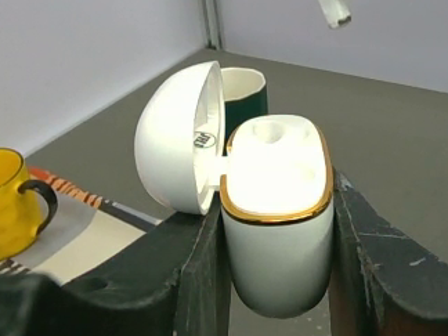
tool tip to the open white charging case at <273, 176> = 3.7 centimetres
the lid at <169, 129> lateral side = left
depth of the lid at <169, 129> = 10.5 centimetres
